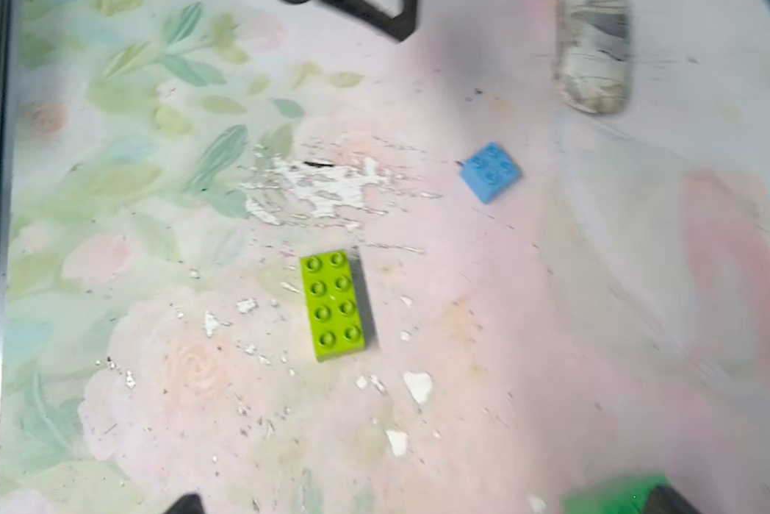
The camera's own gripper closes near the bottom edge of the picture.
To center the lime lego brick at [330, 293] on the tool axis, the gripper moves 2.3 inches left and 3.9 inches down.
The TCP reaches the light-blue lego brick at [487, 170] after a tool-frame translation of 2.2 inches right, 2.0 inches down and 12.0 inches forward.
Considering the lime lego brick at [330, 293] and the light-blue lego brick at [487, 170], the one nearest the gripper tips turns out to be the lime lego brick.
